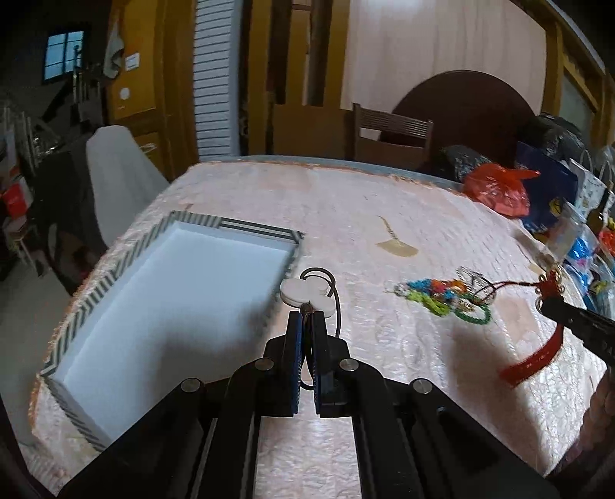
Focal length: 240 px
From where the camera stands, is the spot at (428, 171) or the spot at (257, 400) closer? The spot at (257, 400).
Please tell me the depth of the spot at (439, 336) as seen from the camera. 24.3 cm.
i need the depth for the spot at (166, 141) 89.3 cm.
